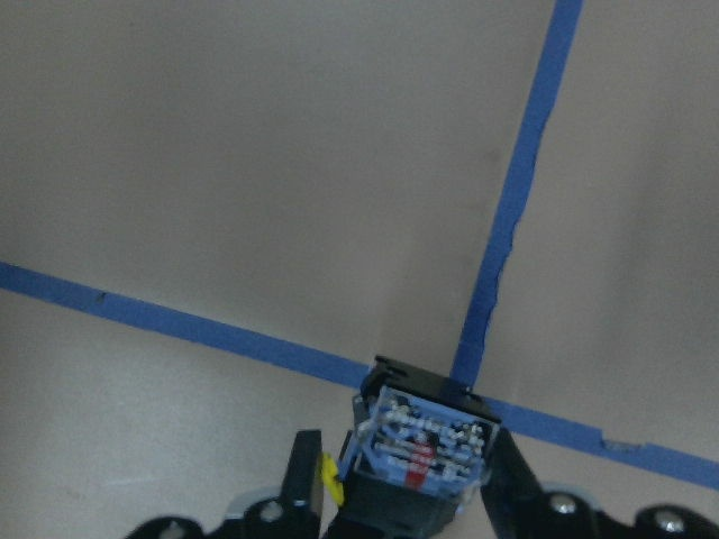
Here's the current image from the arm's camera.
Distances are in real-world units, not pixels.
- How far does pixel [157, 508] sit from pixel [517, 216]? Round it.
- 17 cm
- how far apart pixel [616, 250] and pixel [611, 339]
Round it.
- 3 cm
- Are the camera and pixel [689, 139] more than 9 cm apart? (Y/N)
- Y
- What distance is pixel [517, 216] from the camera at? Round it.
- 19 cm
- How far away does pixel [157, 508] sit from the point where this was shot? Round it.
- 20 cm
- How far is pixel [694, 20] away from pixel [256, 394]? Round it.
- 21 cm
- what is distance of pixel [694, 20] to the camera
Round it.
- 19 cm
- Where along the depth axis is pixel [611, 339], counting from the camera? Round it.
- 19 cm
